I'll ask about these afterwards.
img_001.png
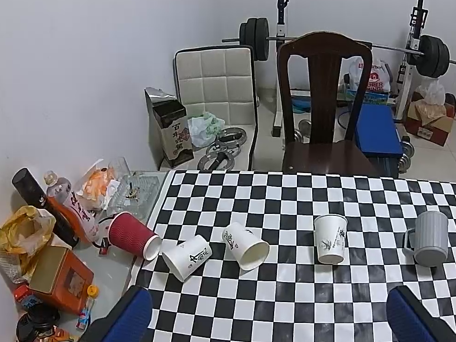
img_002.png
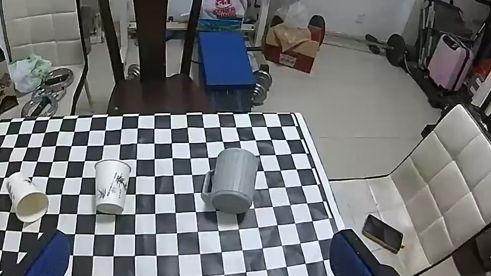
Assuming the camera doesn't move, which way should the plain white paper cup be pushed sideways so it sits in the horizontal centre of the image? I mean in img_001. left
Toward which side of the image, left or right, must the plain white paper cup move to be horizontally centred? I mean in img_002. right
